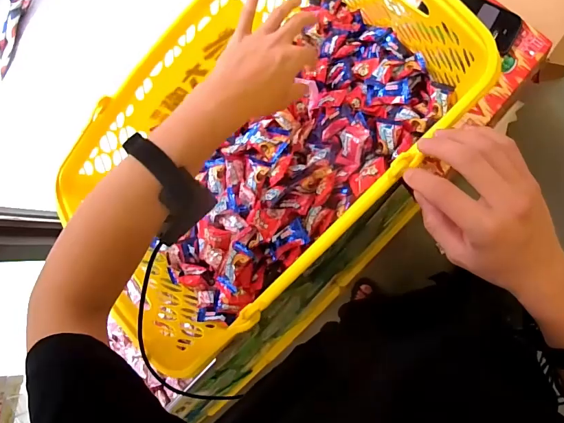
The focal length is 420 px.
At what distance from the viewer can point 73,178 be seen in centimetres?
49.5

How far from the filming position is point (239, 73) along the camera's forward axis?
0.378 m

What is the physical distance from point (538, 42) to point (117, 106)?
1.917 ft

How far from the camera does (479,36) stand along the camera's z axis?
0.303 meters

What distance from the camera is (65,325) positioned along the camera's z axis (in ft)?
0.939

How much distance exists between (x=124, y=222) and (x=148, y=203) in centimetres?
2.6

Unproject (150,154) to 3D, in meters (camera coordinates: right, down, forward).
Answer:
(-0.119, -0.049, 0.361)

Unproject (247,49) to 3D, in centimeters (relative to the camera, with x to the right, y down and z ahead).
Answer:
(-3.8, -15.7, 39.3)

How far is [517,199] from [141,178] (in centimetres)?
29.0

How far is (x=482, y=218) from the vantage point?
0.840 feet

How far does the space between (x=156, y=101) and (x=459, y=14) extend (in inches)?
14.57

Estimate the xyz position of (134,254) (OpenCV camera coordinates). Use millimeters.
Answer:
(-129, 37, 349)

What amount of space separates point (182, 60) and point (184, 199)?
7.88 inches

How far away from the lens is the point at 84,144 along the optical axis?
0.479 metres

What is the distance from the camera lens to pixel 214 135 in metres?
0.362

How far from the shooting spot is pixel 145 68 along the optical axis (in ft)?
1.478

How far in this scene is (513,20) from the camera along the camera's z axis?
1.649 feet
